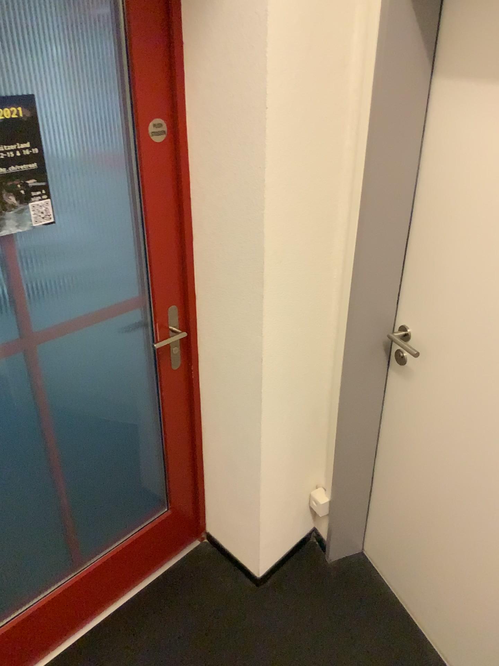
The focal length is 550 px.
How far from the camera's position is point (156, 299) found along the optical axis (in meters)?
1.72

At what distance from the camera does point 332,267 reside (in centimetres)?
170

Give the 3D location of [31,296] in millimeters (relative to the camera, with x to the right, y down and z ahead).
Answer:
(-748, -100, 1896)

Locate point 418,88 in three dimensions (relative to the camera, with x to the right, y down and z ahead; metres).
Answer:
(0.43, -0.60, 1.40)

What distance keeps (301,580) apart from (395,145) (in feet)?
5.15

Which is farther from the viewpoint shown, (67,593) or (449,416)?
(67,593)

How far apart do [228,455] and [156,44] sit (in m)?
1.28

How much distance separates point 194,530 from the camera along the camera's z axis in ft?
7.17

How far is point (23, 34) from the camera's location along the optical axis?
1.54 meters

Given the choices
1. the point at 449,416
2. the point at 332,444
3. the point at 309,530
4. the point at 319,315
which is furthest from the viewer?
the point at 309,530

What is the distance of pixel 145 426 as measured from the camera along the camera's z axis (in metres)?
1.87

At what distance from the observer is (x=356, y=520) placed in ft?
6.88

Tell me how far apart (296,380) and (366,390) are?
0.25 m

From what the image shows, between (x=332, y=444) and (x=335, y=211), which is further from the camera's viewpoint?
(x=332, y=444)

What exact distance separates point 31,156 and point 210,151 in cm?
45

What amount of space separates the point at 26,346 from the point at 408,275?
109cm

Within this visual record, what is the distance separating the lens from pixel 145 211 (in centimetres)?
157

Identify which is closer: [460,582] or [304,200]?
[304,200]

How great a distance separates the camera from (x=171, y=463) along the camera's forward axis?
2012 millimetres

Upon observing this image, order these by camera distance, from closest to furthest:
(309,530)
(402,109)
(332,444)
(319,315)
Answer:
(402,109) → (319,315) → (332,444) → (309,530)

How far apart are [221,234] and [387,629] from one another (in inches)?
57.8

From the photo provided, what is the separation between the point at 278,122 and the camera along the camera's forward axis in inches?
52.7

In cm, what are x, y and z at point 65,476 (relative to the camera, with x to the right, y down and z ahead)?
(-56, 46, 168)
